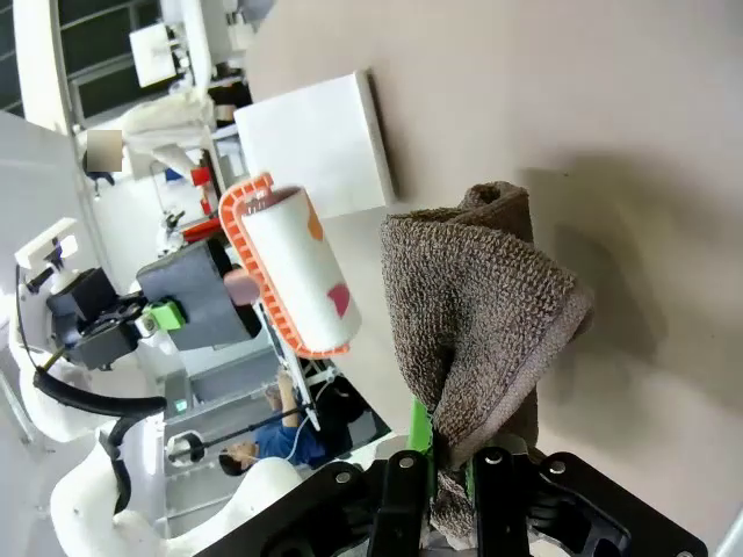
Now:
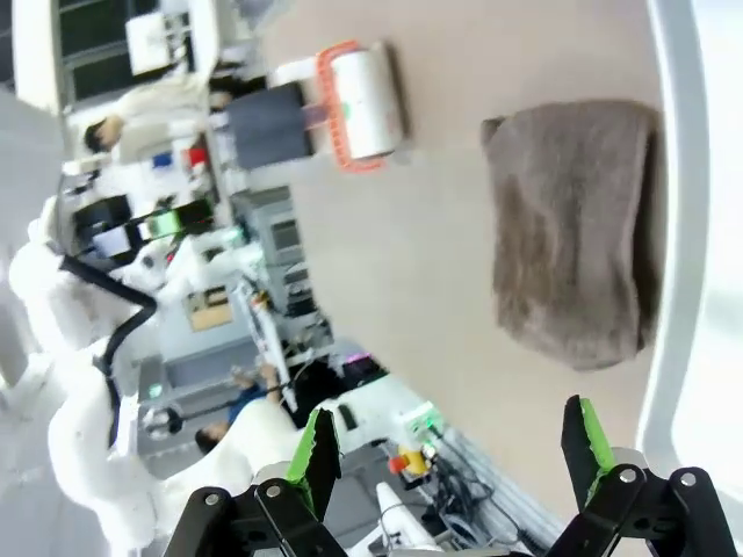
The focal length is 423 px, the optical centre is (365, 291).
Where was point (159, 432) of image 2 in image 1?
[181, 460]
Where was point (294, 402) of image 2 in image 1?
[316, 422]
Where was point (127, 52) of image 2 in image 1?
[133, 65]
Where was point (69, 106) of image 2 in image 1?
[77, 124]
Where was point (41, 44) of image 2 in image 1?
[44, 63]
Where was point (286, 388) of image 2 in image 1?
[307, 408]
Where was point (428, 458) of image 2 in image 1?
hidden
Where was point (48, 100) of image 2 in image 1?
[56, 119]
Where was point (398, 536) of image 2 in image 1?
out of view
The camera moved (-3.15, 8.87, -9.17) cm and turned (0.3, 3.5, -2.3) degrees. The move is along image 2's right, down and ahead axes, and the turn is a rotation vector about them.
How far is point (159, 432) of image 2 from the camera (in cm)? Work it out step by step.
Same point in image 1: (181, 460)
Lens distortion: too large to triangulate
Estimated depth ≈ 200.2 cm
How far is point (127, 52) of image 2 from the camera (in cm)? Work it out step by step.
Same point in image 1: (133, 65)
Lens distortion: too large to triangulate
Estimated depth ≈ 373.3 cm
